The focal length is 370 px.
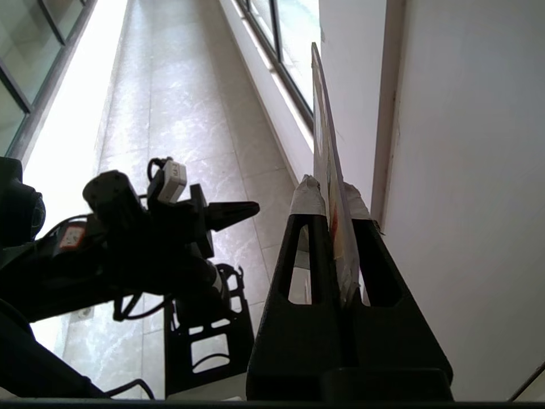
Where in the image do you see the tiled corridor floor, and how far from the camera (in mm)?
[185, 113], 3025 mm

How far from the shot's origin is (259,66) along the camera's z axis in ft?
8.719

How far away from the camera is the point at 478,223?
1.834ft

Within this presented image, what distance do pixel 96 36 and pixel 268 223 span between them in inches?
104.52

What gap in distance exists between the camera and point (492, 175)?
1.649 feet

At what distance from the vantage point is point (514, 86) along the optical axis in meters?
0.427

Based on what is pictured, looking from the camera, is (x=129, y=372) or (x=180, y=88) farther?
(x=180, y=88)

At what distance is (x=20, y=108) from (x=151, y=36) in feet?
8.419

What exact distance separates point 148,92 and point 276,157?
5.420 ft

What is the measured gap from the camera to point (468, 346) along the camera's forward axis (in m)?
0.678

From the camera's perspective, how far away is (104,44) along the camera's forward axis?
3.543 m

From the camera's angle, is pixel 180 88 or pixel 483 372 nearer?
pixel 483 372

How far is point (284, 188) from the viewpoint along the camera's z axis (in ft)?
7.321

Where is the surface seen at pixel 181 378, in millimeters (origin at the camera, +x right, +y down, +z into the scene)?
(-138, 265, 560)

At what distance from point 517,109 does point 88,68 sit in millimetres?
3344

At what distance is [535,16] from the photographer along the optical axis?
14.84 inches

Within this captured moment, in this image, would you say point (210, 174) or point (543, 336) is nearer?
point (543, 336)

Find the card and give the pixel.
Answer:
[328,170]

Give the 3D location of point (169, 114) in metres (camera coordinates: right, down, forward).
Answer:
(-0.845, -0.743, 3.072)
